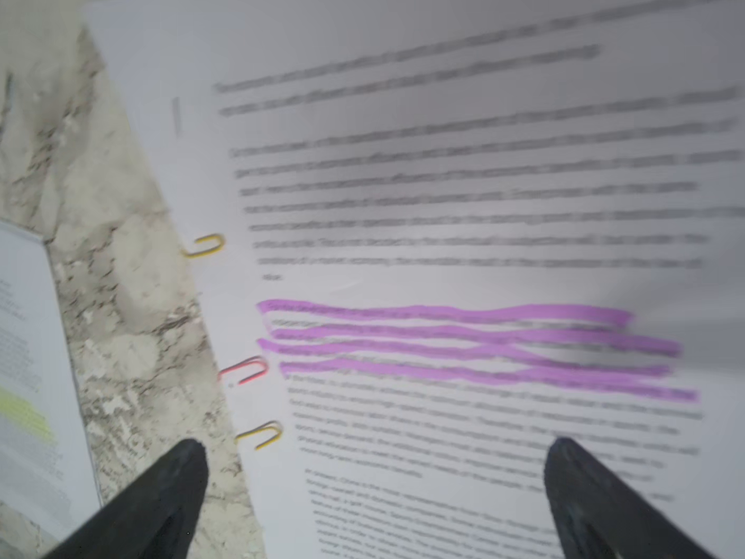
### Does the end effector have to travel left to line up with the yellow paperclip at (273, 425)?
Yes.

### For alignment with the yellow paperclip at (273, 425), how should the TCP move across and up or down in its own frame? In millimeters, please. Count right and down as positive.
(-45, 53)

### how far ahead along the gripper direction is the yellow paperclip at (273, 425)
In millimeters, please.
55

